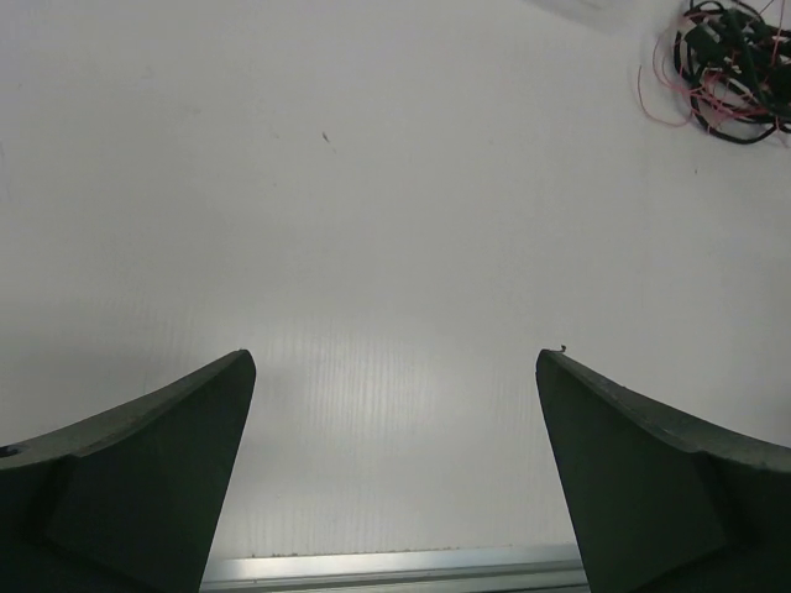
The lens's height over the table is 31 centimetres.
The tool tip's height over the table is 17 centimetres.
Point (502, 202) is 0 centimetres above the table.
